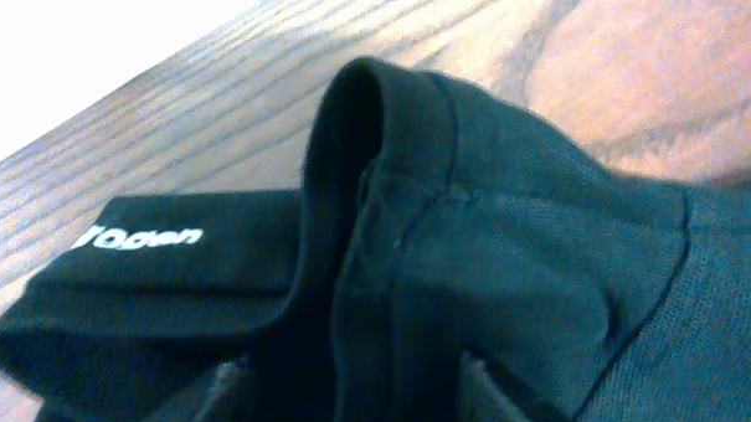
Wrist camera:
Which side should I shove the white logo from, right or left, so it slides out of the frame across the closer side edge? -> right
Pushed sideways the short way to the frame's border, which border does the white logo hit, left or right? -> left
